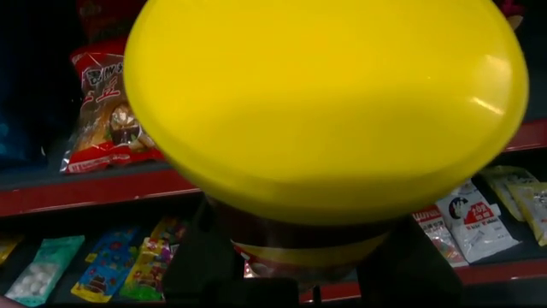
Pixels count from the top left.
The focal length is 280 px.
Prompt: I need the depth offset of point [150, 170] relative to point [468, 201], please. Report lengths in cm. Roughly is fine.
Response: Approx. -31 cm.

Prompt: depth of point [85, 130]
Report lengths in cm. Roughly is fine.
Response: Approx. 46 cm.

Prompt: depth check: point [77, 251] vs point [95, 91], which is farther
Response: Point [77, 251].

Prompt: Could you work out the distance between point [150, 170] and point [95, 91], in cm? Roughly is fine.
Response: Approx. 19 cm.

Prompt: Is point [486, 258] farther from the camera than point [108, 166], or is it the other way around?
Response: Point [486, 258].

